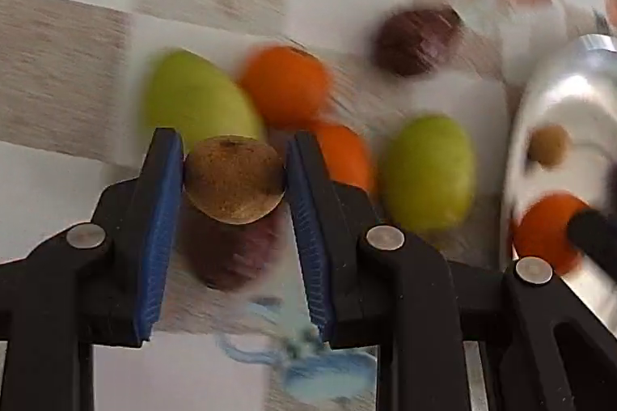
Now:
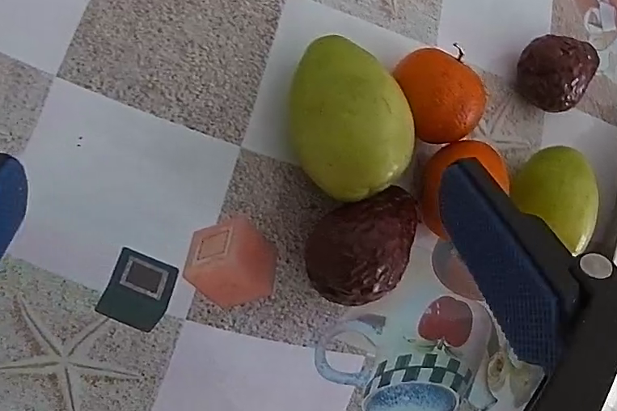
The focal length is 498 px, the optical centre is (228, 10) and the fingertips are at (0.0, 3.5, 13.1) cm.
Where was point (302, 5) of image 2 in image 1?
[146, 23]
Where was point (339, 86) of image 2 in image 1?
[177, 97]
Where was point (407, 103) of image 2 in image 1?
[248, 101]
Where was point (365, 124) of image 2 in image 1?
[203, 128]
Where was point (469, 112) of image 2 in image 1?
[312, 98]
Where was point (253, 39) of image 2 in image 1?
[105, 63]
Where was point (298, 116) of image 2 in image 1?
[152, 127]
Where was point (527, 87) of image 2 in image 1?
[386, 60]
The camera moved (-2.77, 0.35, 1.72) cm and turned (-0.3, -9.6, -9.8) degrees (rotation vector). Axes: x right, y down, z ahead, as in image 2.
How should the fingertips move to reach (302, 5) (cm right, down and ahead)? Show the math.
Same point in image 1: (146, 23)
Lens distortion: small
With the camera's turn undone = (146, 23) rotated by (0.3, 9.6, 9.8) degrees = (229, 13)
Shift in x = 229 - 302 = -73 px
Pixels from centre = 229 - 228 = 1 px
Depth = (focal length × move right - pixels from centre × move ahead) / shift = (498 × (-2.77) - 1 × 1.72) / (-73) = (-1379.46 - 1.72) / (-73) = -1381.18 / (-73) = 18.9 cm
Right of the camera = (x - centre x) × depth / focal length = (302 - 228) × 18.9 / 498 = 2.8 cm
Down from the camera = (y - centre y) × depth / focal length = (5 - 10) × 18.9 / 498 = -0.2 cm
Offset = (right, down, depth) - fingertips = (2.8, -0.2, 18.9) - (0.0, 3.5, 13.1) = (2.8, -3.7, 5.8) cm
If I closed now, would that point be between the fingertips? no
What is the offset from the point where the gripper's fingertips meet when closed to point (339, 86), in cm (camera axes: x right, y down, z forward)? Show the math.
Same point in image 1: (177, 97)
Lens distortion: small
With the camera's turn undone = (177, 97) rotated by (0.3, 9.6, 9.8) degrees = (247, 91)
Shift in x = 247 - 339 = -92 px
Pixels from centre = 247 - 228 = 19 px
Depth = (focal length × move right - pixels from centre × move ahead) / shift = (498 × (-2.77) - 19 × 1.72) / (-92) = (-1379.46 - 32.68) / (-92) = -1412.14 / (-92) = 15.3 cm
Right of the camera = (x - centre x) × depth / focal length = (339 - 228) × 15.3 / 498 = 3.4 cm
Down from the camera = (y - centre y) × depth / focal length = (86 - 10) × 15.3 / 498 = 2.3 cm
Offset = (right, down, depth) - fingertips = (3.4, 2.3, 15.3) - (0.0, 3.5, 13.1) = (3.4, -1.2, 2.2) cm
If I closed now, would that point be between the fingertips? no
